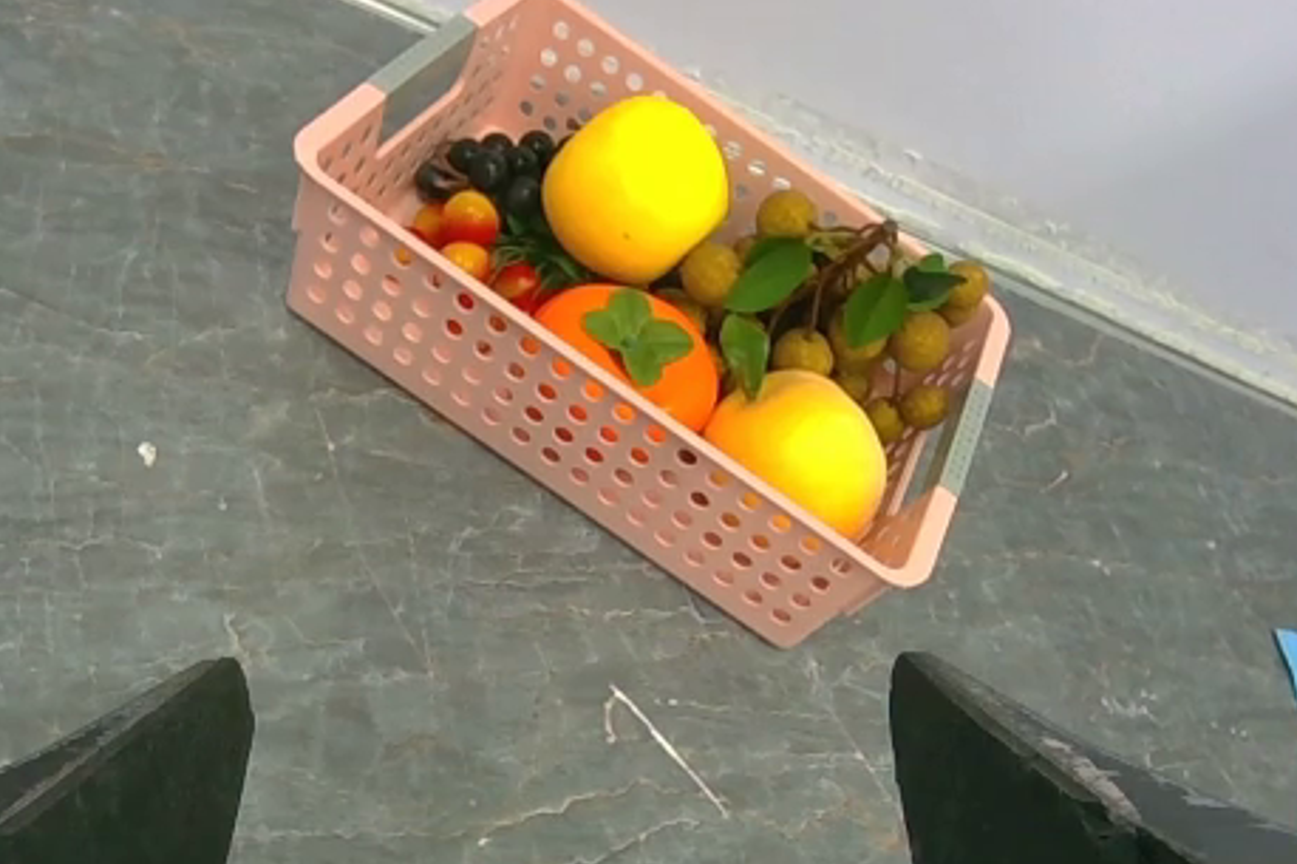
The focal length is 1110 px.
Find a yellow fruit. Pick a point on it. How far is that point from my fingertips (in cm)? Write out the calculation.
Where the fingertips would meet: pixel (563, 679), depth ≈ 14.9 cm
Yellow fruit: pixel (635, 185), depth ≈ 47.3 cm
Forward = object depth - fingertip depth = 47.3 - 14.9 = 32.4 cm
Right of the fingertips ≈ 2.6 cm
Down from the fingertips ≈ -17.0 cm
Total distance = √(forward² + right² + down²) = √(32.4² + 2.6² + (-17.0)²) = 36.7 cm
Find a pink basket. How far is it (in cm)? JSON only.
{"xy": [522, 63], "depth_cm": 56.5}
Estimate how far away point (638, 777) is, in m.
0.429
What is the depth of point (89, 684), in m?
0.366
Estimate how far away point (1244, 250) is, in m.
0.746
